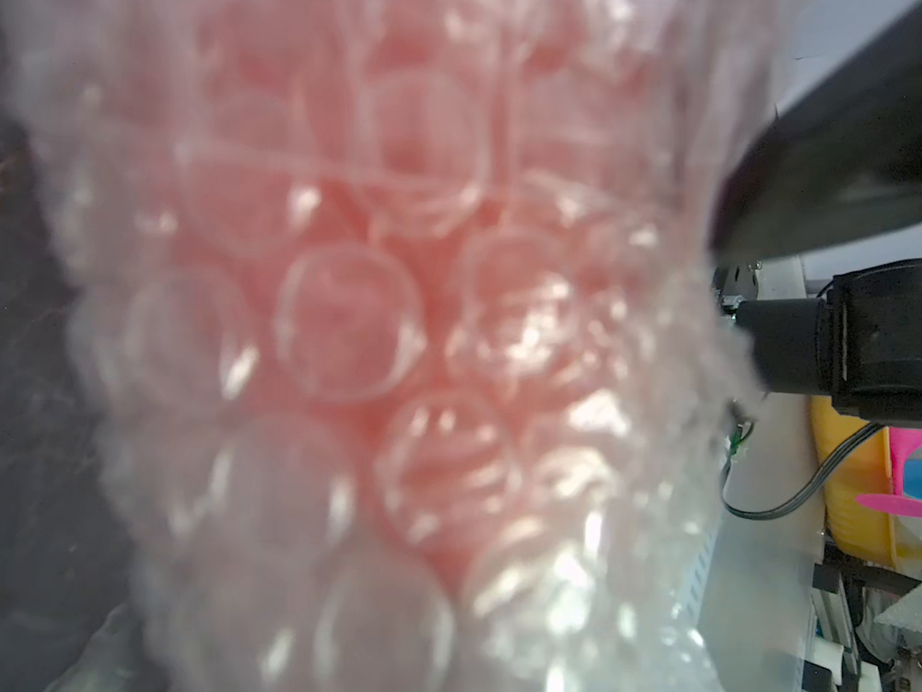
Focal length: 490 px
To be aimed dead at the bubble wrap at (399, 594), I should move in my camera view up.
